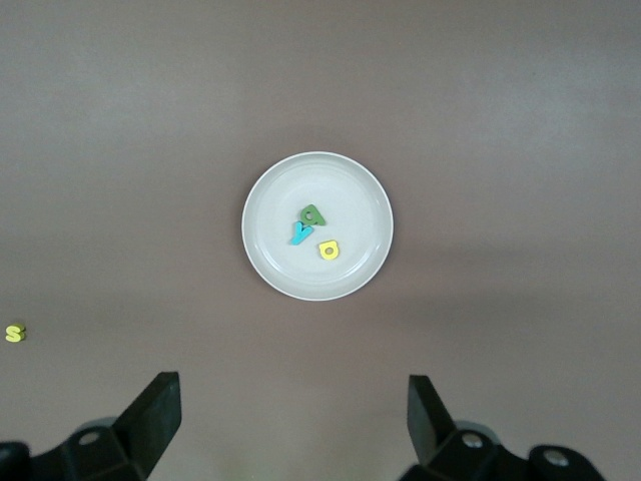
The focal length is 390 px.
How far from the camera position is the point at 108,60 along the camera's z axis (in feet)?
1.571

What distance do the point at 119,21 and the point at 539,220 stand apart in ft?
1.995

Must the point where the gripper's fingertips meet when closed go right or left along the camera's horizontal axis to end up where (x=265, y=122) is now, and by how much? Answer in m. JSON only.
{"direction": "left", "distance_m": 0.063}

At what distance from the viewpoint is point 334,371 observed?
22.81 inches

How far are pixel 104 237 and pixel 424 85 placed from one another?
1.549ft

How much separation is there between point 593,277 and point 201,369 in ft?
1.941

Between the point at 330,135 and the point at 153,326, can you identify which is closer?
the point at 330,135

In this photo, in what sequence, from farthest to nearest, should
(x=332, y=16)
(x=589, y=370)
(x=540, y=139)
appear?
1. (x=589, y=370)
2. (x=540, y=139)
3. (x=332, y=16)

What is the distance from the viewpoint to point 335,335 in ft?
1.860

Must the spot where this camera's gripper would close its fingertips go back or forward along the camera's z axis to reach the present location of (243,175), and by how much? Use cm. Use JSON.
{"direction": "forward", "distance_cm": 35.1}

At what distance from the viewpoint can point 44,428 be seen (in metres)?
0.583

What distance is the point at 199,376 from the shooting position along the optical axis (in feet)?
1.883

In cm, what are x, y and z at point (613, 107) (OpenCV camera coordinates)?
(38.9, -18.0, 51.4)

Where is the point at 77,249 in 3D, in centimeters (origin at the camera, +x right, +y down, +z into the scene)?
(-33.6, 0.9, 52.7)

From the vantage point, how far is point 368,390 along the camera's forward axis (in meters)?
0.588

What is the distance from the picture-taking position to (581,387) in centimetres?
59.9

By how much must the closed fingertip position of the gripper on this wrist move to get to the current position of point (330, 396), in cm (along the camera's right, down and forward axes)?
(2.1, 17.5, 42.4)

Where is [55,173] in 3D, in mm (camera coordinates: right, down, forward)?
(-351, -90, 505)

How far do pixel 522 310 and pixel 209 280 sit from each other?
1.496ft

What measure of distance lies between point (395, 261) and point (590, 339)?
329 mm

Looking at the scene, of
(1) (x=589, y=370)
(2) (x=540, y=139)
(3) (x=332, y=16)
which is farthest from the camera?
(1) (x=589, y=370)

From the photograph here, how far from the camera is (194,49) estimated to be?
480 millimetres

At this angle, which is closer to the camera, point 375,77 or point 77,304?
point 375,77

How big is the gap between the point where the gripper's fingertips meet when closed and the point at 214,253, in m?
0.399

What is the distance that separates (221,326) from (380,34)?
44.6 cm

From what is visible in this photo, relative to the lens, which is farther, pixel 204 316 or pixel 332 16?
pixel 204 316

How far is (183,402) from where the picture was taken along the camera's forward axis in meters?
0.582
